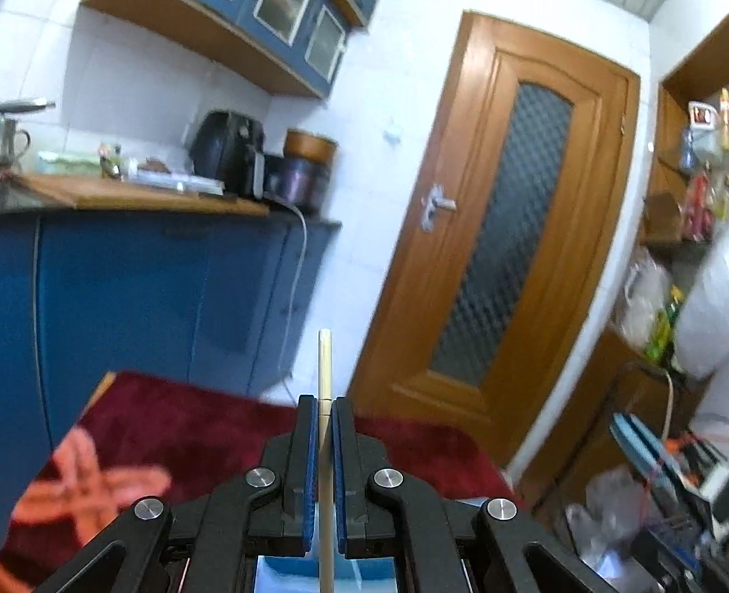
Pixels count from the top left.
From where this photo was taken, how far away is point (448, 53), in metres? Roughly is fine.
1.29 metres
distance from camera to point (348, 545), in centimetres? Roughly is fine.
6 centimetres
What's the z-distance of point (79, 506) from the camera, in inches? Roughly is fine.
8 inches
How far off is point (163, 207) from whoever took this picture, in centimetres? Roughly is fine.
59 centimetres
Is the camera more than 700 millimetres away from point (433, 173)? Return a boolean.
true
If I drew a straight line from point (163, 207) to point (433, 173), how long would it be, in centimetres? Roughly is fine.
102 centimetres
